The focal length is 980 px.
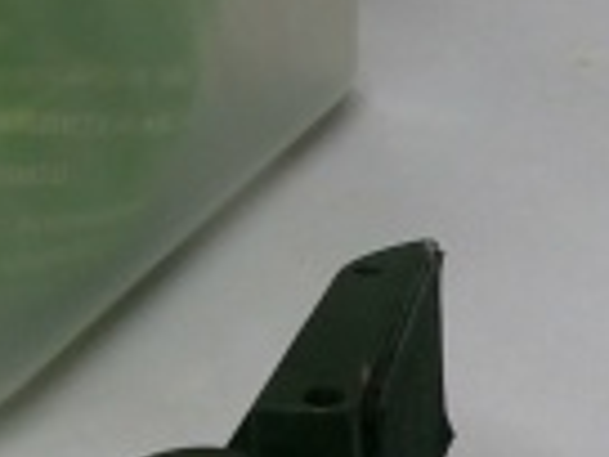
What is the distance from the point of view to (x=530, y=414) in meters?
0.151

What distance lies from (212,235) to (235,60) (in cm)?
3.6

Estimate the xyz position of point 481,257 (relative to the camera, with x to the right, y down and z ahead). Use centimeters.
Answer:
(3.3, 0.5, 18.2)

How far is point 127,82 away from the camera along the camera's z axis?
163mm

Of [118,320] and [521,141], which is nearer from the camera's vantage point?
[118,320]

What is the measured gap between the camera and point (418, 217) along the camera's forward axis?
0.194 meters

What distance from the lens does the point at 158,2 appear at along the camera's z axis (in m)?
0.162

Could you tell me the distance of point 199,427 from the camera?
0.532 ft

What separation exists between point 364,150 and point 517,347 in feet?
0.217

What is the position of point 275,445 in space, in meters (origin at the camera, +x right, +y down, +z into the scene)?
(-0.002, 0.016, 0.076)

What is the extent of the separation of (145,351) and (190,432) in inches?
0.84

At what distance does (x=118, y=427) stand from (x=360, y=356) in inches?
3.61

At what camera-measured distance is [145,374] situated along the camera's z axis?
17.4 cm

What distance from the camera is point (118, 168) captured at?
16.7cm

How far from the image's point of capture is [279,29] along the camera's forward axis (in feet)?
0.621

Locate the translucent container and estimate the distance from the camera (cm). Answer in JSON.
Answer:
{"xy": [60, 87], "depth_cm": 15.2}

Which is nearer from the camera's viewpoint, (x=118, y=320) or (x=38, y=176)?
(x=38, y=176)

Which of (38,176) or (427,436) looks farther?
(38,176)
